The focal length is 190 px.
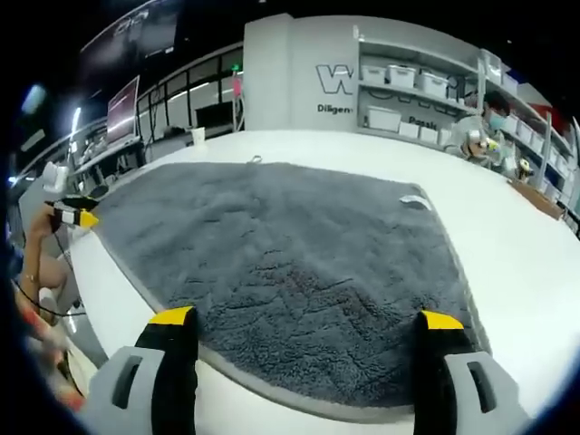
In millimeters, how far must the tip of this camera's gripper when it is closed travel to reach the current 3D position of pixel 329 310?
11

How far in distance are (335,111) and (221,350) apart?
2811mm

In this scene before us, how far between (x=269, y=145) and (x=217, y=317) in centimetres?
62.2

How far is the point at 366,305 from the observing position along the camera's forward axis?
0.122 meters

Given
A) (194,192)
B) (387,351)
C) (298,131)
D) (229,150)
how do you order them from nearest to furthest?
(387,351)
(194,192)
(229,150)
(298,131)

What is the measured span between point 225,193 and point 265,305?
0.193 meters

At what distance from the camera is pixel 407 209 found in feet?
0.745

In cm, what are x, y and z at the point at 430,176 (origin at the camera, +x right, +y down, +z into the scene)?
(33.0, -12.5, 39.5)

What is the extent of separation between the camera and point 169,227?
0.202 meters

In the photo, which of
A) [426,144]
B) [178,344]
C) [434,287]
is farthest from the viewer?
[426,144]

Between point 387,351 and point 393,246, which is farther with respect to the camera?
point 393,246

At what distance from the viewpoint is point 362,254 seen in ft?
0.545

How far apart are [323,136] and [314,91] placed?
2002 mm

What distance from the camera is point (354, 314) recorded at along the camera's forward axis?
0.118 m

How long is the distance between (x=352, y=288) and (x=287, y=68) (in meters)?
2.946

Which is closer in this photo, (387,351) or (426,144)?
(387,351)

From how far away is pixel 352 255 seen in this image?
0.543 feet

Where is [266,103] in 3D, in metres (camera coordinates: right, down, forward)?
(-0.480, -1.766, 2.346)

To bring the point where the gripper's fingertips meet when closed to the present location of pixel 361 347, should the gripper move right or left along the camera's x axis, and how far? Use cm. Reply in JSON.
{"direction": "right", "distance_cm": 2.6}

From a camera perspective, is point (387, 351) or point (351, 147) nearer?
point (387, 351)

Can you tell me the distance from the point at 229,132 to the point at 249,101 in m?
0.560

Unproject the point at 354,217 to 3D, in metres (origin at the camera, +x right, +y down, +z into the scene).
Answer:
(0.062, -0.009, 0.210)

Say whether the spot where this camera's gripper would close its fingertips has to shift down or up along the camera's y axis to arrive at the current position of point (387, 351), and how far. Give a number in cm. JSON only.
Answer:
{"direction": "down", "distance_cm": 2.3}

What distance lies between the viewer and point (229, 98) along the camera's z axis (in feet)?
9.502

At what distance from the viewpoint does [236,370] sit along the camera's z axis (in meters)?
0.084

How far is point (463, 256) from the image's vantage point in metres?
0.157

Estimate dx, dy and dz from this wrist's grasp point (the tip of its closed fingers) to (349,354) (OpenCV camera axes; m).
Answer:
(0.018, 0.022, -0.034)
